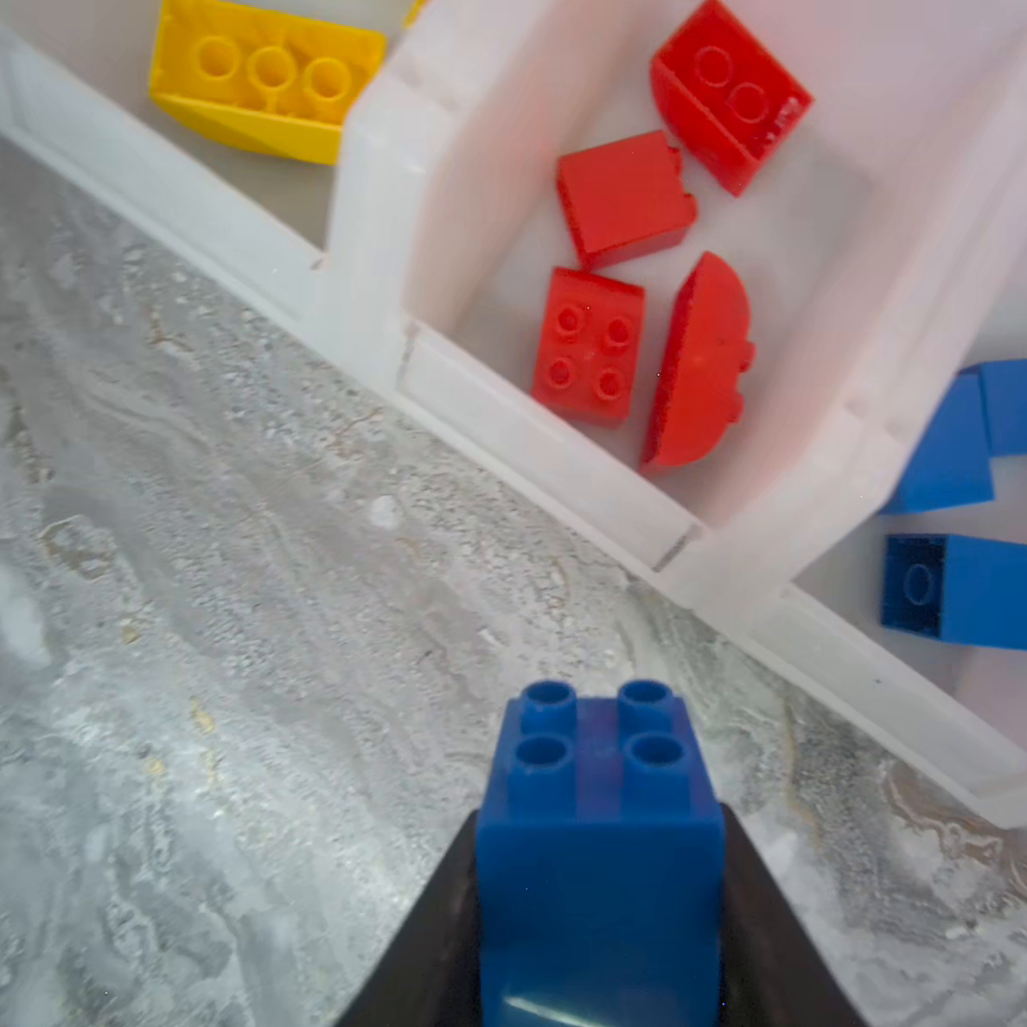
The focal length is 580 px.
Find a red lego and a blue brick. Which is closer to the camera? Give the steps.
Red lego: pixel (733, 102), depth ~ 19.4 cm
Blue brick: pixel (601, 823), depth ~ 7.6 cm
Compare the depths: 7.6 < 19.4
Closer: blue brick
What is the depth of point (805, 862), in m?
0.207
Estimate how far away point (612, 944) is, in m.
0.077
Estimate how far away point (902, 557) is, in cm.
20.7
